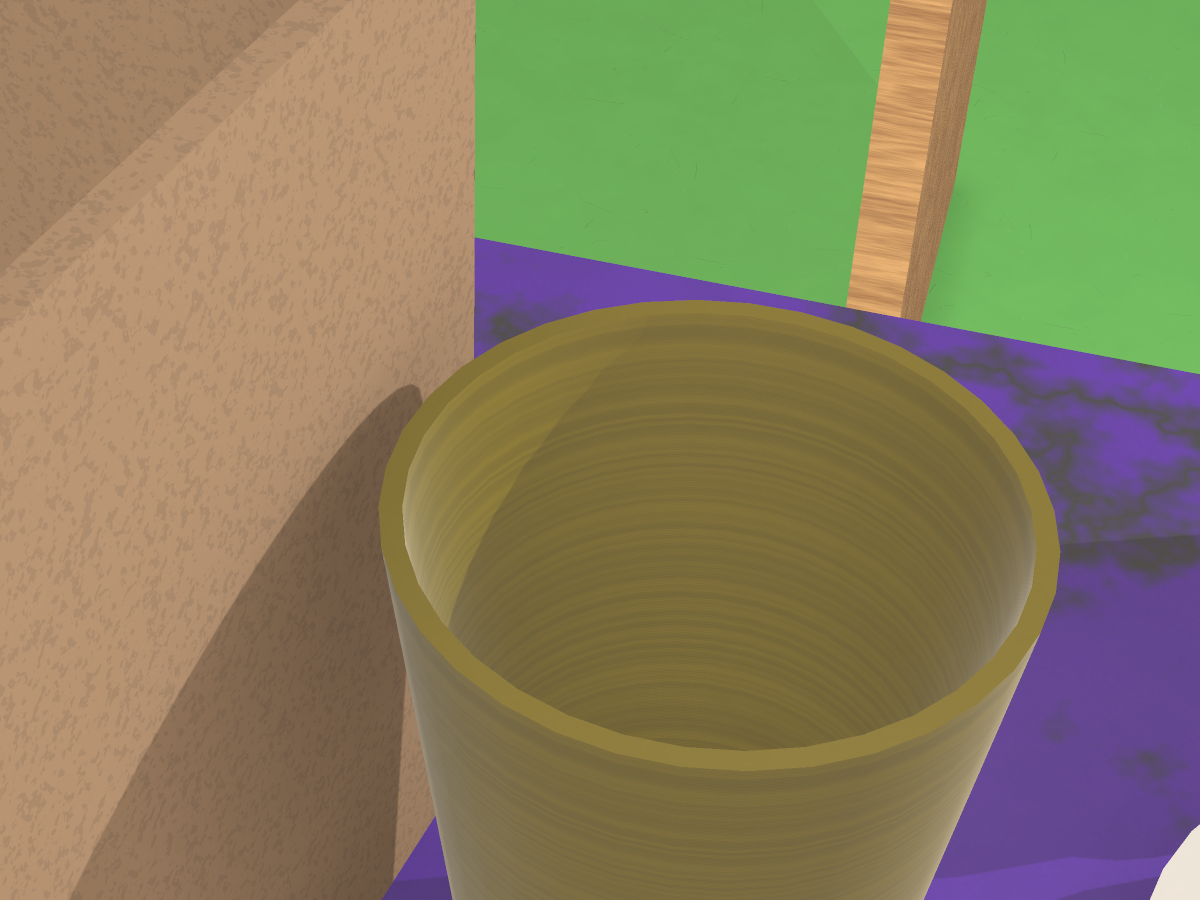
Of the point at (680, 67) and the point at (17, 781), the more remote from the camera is the point at (680, 67).
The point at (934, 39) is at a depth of 1.425 meters.
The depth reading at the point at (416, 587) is 0.272 meters.
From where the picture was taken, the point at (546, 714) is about 0.258 meters away.
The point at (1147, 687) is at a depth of 0.415 meters.
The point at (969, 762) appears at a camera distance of 0.277 meters.
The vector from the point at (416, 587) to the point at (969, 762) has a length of 0.072 meters.
